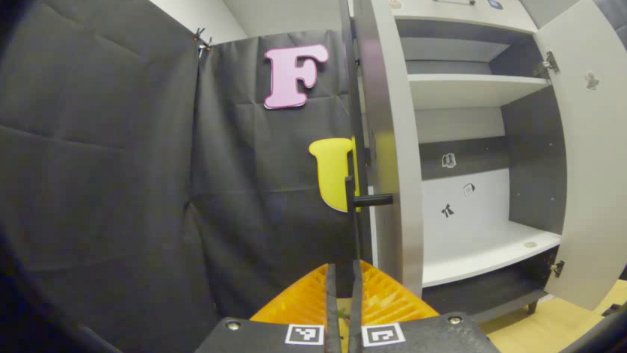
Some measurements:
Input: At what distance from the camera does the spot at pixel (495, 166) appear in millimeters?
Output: That's 586 mm.
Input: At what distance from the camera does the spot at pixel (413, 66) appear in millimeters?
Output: That's 579 mm.
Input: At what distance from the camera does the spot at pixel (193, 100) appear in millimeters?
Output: That's 898 mm.
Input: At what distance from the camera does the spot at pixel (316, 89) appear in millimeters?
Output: That's 844 mm.
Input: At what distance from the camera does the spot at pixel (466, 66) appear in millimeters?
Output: That's 559 mm.
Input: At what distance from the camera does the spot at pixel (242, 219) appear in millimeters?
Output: That's 850 mm.
